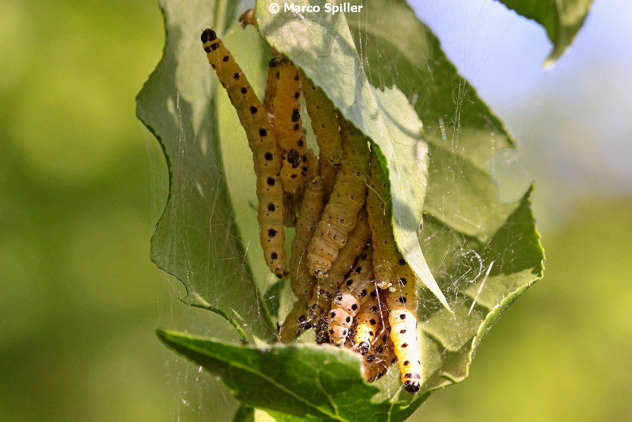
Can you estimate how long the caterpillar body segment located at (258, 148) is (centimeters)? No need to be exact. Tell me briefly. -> Maybe 2 centimetres.
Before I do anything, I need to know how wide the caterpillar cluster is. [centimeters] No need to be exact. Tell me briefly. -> Maybe 1 centimetre.
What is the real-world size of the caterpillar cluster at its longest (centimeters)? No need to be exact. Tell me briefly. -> It's about 3 centimetres long.
